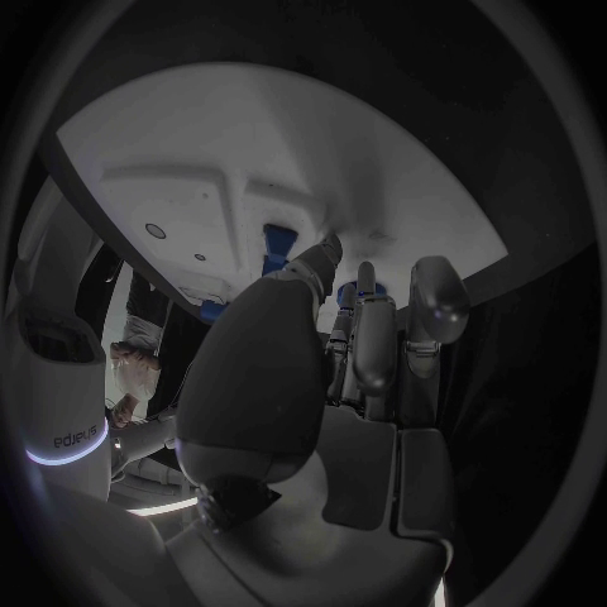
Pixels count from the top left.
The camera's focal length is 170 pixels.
Hey, which is nearer the camera, pixel (245, 242) or the board at (253, 141)?
the board at (253, 141)

Hey, which is nearer the camera, the blue peg at (276, 247) or pixel (240, 122)?
pixel (240, 122)

Hey, which is nearer the camera, pixel (223, 166) or pixel (350, 248)?
pixel (223, 166)

Hey, which is nearer the camera, pixel (362, 139) or pixel (398, 264)?
pixel (362, 139)

Give an estimate of the distance between the board at (253, 141) and the blue peg at (276, 247). Round it.
~5 centimeters

I'd like the distance from the camera to pixel (173, 181). Round it.
~8 centimeters

How far does pixel (245, 242) sit from pixel (350, 248)? Round it.
~9 centimeters

How far do you reckon pixel (398, 264) is from pixel (362, 139)? Round it.
~11 centimeters

